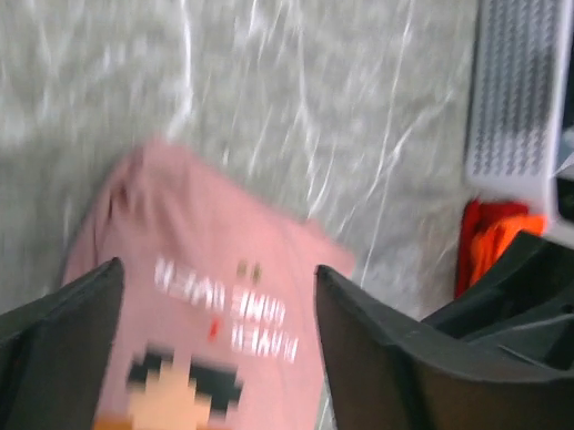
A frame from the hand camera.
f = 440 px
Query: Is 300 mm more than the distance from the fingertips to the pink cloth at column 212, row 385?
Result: Yes.
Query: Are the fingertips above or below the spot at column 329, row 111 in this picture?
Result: Below.
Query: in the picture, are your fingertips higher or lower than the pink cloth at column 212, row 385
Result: Higher.
